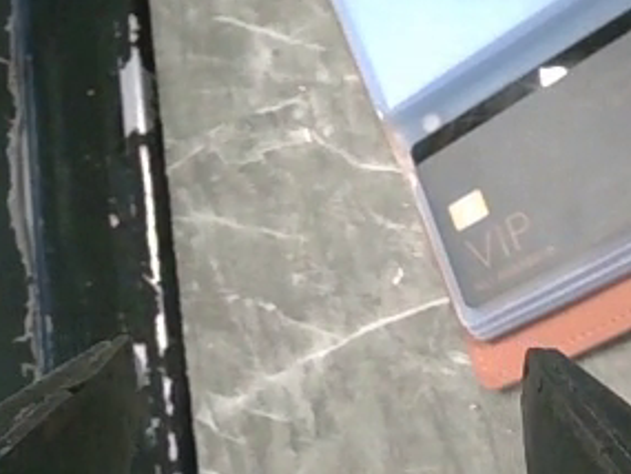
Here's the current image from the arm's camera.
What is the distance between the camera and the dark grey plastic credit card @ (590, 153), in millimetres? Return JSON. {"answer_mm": 250}
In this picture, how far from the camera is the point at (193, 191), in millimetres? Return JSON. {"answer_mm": 349}
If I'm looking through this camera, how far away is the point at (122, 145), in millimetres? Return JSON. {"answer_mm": 372}
